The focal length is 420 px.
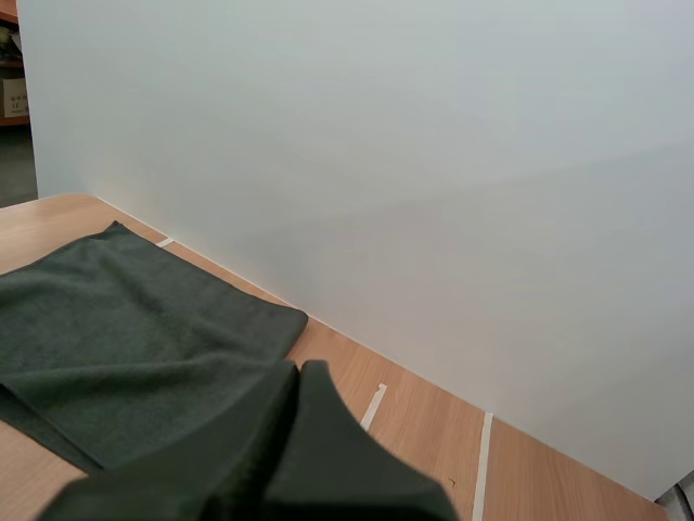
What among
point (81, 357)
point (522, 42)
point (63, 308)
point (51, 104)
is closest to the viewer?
point (522, 42)

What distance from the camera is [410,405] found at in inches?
23.96

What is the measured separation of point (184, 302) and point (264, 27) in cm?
39.8

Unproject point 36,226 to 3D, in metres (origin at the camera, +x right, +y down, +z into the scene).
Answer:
(-0.500, -0.060, 0.659)

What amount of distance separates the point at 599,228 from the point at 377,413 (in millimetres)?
365

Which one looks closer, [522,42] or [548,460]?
[522,42]

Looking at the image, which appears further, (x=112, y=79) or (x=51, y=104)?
(x=51, y=104)

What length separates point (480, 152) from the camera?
506 millimetres

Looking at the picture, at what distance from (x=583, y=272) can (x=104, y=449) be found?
0.570 meters

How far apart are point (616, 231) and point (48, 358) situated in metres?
0.673

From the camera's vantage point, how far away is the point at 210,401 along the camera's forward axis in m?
0.502

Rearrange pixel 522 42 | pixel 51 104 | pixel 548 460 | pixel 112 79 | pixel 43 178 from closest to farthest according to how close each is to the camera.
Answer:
1. pixel 522 42
2. pixel 548 460
3. pixel 112 79
4. pixel 51 104
5. pixel 43 178

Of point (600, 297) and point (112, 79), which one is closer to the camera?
point (600, 297)

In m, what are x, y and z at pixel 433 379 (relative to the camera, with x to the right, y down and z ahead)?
(0.129, 0.182, 0.662)

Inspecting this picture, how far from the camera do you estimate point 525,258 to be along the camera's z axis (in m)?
0.536

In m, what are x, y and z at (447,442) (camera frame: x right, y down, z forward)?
(0.131, 0.244, 0.572)

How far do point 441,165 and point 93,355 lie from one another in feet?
1.590

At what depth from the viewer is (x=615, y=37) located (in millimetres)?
419

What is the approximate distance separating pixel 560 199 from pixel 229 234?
1.626ft

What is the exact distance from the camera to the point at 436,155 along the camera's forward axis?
527 mm

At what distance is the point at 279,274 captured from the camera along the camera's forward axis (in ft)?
2.272

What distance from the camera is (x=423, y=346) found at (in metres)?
0.646

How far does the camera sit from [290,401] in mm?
92
